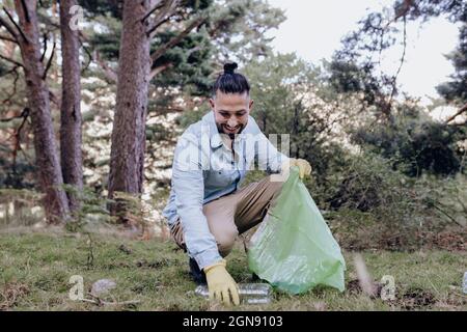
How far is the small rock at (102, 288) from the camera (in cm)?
248.0
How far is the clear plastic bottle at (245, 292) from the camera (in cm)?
228.3
